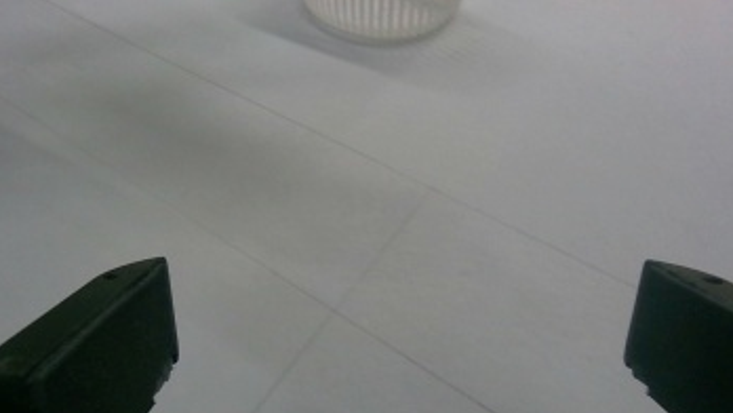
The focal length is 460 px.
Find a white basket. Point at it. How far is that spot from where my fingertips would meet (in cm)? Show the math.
Where the fingertips would meet: at (393, 277), depth ≈ 11.2 cm
White basket: at (375, 20), depth ≈ 31.6 cm
Ahead = object depth - fingertip depth = 31.6 - 11.2 = 20.4 cm
Right of the fingertips ≈ 0.4 cm
Down from the fingertips ≈ -16.6 cm
Straight-line distance = √(ahead² + right² + down²) = √(20.4² + 0.4² + (-16.6)²) = 26.3 cm
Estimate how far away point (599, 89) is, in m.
0.301
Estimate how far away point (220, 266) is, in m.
0.232
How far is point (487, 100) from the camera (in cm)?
29.7
